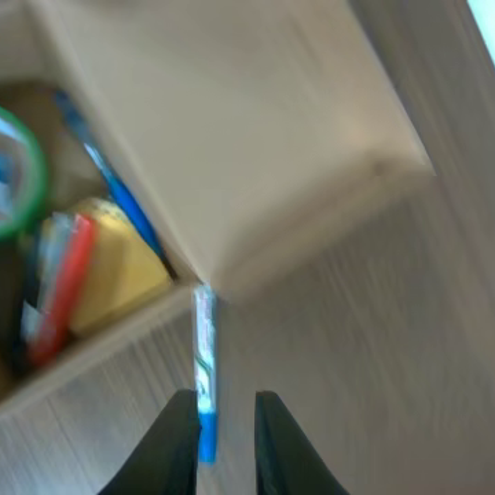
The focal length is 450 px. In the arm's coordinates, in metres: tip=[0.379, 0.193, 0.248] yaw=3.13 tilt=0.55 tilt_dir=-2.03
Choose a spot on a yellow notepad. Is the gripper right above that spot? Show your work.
Yellow notepad: at (127, 279)
Spot straight below the gripper: (155, 326)
Gap right in the picture ≈ -0.013 m
Gap up in the picture ≈ 0.025 m
Picture right, in the arm's axes = (cos(yaw), sin(yaw)) = (cos(3.13), sin(3.13)) = (-1.000, 0.012)
Picture up, in the arm's axes = (-sin(yaw), cos(yaw)) = (-0.012, -1.000)
Move = gap right × picture right + gap up × picture up = -0.013 × (-1.000, 0.012) + 0.025 × (-0.012, -1.000) = (0.013, -0.025) m
New position = tip + move = (0.379, 0.193) + (0.013, -0.025) = (0.392, 0.168) m
Length of the move = √(0.013² + (-0.025)²) = 0.028 m
Lined up (within 0.02 m)? 0.028 ≥ 0.02, so no
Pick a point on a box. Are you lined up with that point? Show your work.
Box: at (234, 95)
Spot straight below the gripper: (155, 326)
Gap right in the picture ≈ 0.042 m
Gap up in the picture ≈ 0.135 m
Picture right, in the arm's axes = (cos(yaw), sin(yaw)) = (cos(3.13), sin(3.13)) = (-1.000, 0.012)
Picture up, in the arm's axes = (-sin(yaw), cos(yaw)) = (-0.012, -1.000)
Move = gap right × picture right + gap up × picture up = 0.042 × (-1.000, 0.012) + 0.135 × (-0.012, -1.000) = (-0.044, -0.134) m
New position = tip + move = (0.379, 0.193) + (-0.044, -0.134) = (0.335, 0.059) m
Length of the move = √((-0.044)² + (-0.134)²) = 0.141 m
Lined up (within 0.02 m)? 0.141 ≥ 0.02, so no
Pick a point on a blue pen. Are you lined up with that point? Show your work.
Blue pen: at (120, 194)
Spot straight below the gripper: (155, 326)
Gap right in the picture ≈ -0.020 m
Gap up in the picture ≈ 0.086 m
Picture right, in the arm's axes = (cos(yaw), sin(yaw)) = (cos(3.13), sin(3.13)) = (-1.000, 0.012)
Picture up, in the arm's axes = (-sin(yaw), cos(yaw)) = (-0.012, -1.000)
Move = gap right × picture right + gap up × picture up = -0.020 × (-1.000, 0.012) + 0.086 × (-0.012, -1.000) = (0.019, -0.086) m
New position = tip + move = (0.379, 0.193) + (0.019, -0.086) = (0.398, 0.107) m
Length of the move = √(0.019² + (-0.086)²) = 0.088 m
Lined up (within 0.02 m)? 0.088 ≥ 0.02, so no
